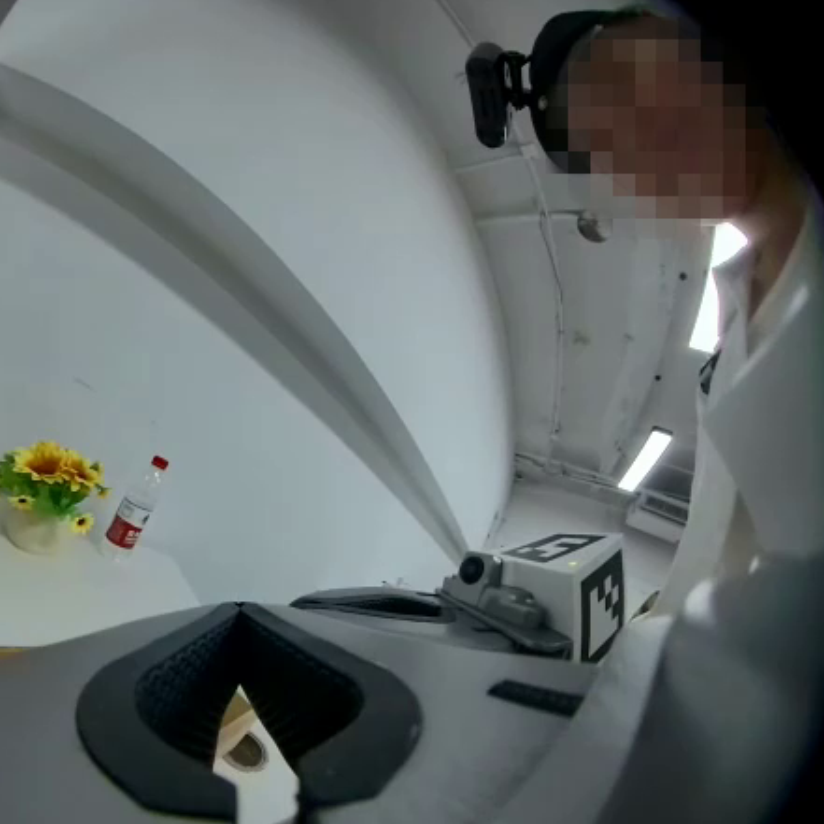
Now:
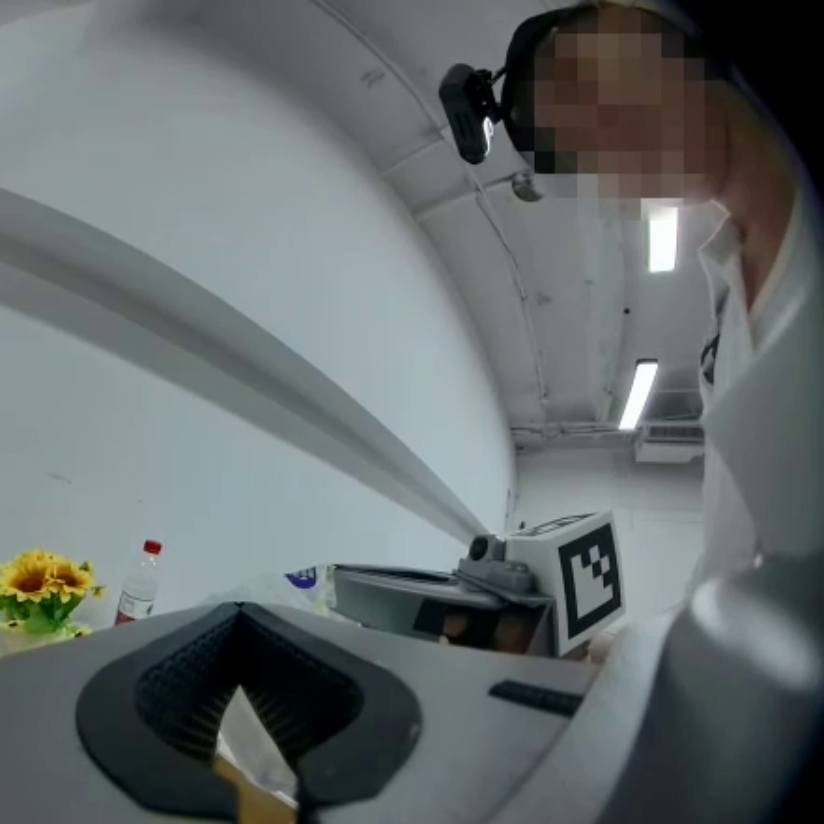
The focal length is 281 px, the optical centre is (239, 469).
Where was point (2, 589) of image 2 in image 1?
[18, 467]
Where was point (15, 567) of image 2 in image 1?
[32, 452]
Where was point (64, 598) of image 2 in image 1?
[74, 487]
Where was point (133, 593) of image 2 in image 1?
[134, 500]
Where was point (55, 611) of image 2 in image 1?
[61, 499]
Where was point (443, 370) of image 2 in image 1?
[468, 380]
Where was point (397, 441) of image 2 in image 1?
[406, 432]
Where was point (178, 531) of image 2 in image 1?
[185, 459]
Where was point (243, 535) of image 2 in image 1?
[243, 480]
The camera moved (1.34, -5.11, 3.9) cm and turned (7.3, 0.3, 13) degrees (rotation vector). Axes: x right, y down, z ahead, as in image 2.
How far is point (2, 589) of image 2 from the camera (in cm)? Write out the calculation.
Same point in image 1: (18, 467)
Lens distortion: too large to triangulate
Depth by eye ≈ 29.4 cm
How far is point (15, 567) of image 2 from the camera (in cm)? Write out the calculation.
Same point in image 1: (32, 452)
Lens distortion: too large to triangulate
Depth by eye ≈ 34.2 cm
